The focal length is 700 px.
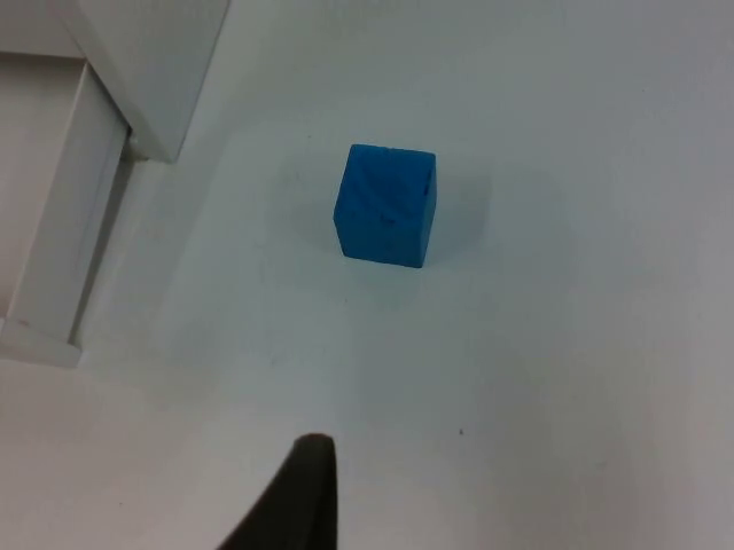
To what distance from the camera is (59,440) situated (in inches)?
15.56

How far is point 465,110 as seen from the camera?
1.526 ft

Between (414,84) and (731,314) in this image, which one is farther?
(414,84)

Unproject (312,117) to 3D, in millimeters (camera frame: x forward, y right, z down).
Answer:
(474, -36, -120)

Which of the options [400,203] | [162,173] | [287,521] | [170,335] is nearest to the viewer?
[287,521]

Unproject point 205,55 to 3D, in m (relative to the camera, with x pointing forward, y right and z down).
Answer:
(0.489, -0.111, -0.167)

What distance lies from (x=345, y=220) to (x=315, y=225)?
61 millimetres

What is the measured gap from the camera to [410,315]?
1.339 ft

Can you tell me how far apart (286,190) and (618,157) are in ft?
0.691

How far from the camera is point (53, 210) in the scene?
1.235ft

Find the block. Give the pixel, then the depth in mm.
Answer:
(387, 205), 377 mm

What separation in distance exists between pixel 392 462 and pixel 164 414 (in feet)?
0.432

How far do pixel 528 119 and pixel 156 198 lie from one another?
247 mm

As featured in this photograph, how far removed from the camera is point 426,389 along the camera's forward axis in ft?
1.278

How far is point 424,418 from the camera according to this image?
383 millimetres

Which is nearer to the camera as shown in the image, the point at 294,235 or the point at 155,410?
the point at 155,410

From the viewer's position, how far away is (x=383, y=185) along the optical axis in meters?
0.382

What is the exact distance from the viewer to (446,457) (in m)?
0.373
